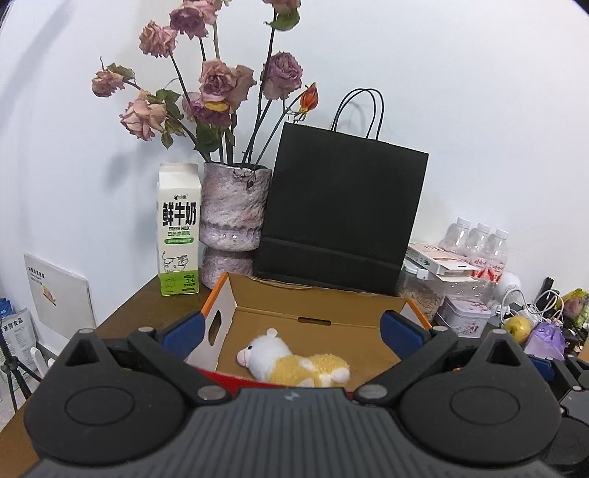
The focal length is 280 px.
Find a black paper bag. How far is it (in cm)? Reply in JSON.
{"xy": [344, 195], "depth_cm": 44.3}
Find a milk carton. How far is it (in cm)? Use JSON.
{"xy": [179, 185], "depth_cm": 41.3}
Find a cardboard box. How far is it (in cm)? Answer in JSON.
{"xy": [313, 319], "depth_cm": 47.5}
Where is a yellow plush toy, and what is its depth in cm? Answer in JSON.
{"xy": [267, 357], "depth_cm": 29.6}
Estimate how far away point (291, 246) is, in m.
0.473
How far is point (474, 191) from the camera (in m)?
0.516
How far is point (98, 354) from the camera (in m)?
0.066
